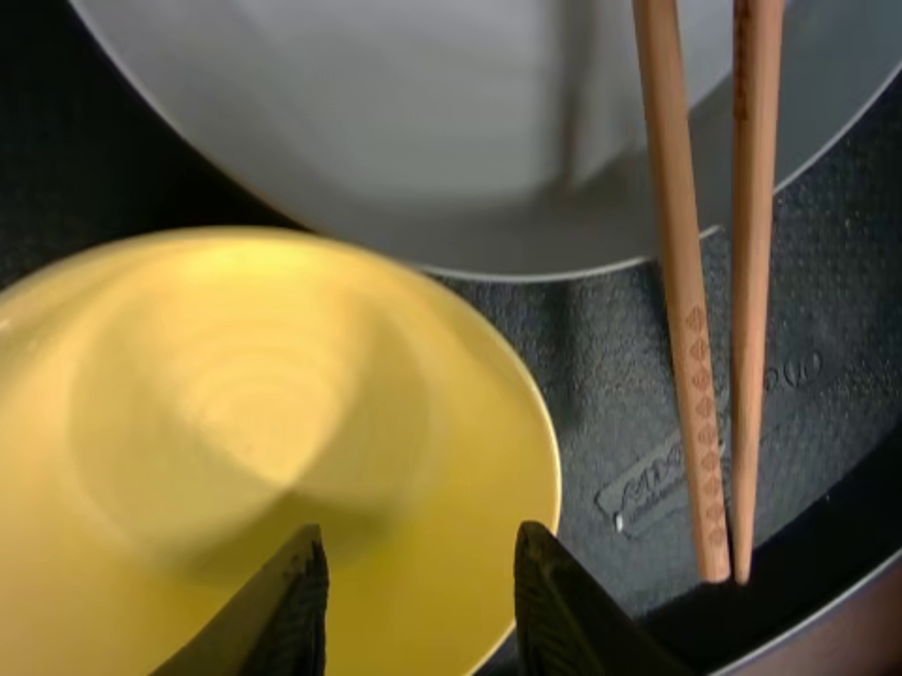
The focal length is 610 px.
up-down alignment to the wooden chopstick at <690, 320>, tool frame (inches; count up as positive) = 0.7
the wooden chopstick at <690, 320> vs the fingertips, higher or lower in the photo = higher
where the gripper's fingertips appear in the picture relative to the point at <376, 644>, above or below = above
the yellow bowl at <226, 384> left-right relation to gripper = left
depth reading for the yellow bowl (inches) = 5.7
